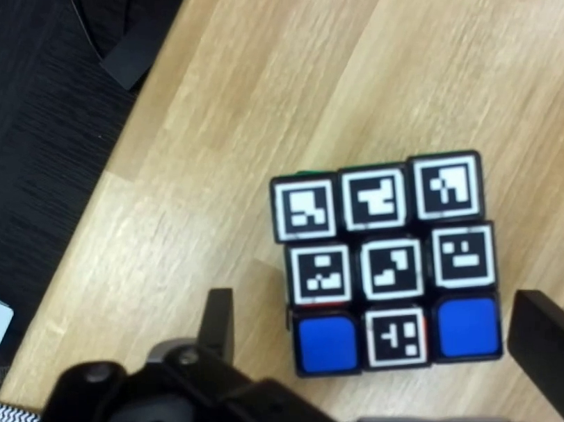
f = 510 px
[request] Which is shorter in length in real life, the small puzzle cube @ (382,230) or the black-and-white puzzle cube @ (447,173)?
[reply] black-and-white puzzle cube
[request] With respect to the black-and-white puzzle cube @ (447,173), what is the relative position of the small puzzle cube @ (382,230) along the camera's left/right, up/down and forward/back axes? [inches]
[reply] left by 0.6, down by 0.6, forward by 0.2
